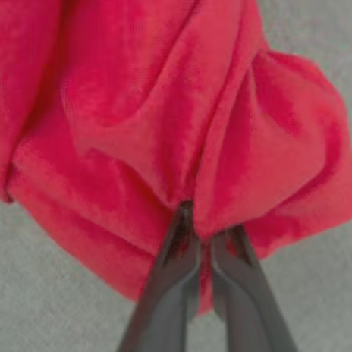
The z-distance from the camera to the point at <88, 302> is 19 centimetres.
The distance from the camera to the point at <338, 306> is 20 centimetres.
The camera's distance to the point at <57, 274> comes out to 19 centimetres.
